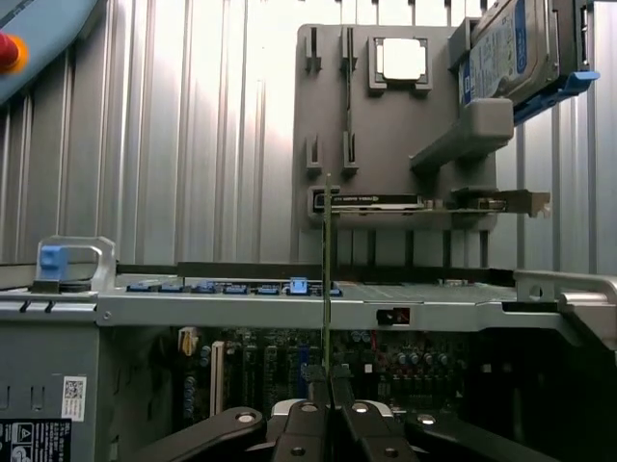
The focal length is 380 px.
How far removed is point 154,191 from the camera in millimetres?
388

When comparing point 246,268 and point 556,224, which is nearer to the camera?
point 246,268

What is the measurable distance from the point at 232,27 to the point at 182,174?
0.17 m

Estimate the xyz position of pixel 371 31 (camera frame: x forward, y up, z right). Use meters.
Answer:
(0.398, 0.216, 0.068)

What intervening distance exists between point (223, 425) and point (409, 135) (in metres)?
0.36

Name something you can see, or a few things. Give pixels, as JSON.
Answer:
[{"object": "ram", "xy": [328, 278]}]

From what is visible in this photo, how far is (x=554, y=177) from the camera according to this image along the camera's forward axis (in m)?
0.41

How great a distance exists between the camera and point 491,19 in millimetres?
326

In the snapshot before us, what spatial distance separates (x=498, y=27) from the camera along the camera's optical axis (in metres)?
0.31

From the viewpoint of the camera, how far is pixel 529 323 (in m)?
0.24

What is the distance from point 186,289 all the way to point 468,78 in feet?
1.07

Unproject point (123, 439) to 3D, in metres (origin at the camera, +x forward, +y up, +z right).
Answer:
(0.259, -0.141, -0.127)

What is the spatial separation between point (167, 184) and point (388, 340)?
27.3 cm

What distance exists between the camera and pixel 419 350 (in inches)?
14.64

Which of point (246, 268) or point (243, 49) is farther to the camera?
point (243, 49)

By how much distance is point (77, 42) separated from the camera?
39.3 cm

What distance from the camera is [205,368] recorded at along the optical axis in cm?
36.4

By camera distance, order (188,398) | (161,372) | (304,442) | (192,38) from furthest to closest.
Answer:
(192,38), (188,398), (161,372), (304,442)
